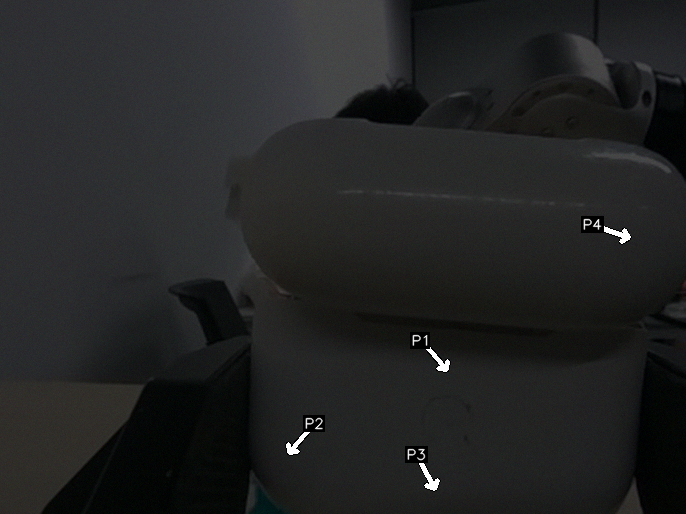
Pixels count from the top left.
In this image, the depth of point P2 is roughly 0.086 meters.
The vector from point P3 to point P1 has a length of 0.015 meters.
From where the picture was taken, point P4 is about 0.073 meters away.
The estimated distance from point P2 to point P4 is 0.048 meters.
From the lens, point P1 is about 0.083 meters away.
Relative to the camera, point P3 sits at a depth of 0.083 meters.
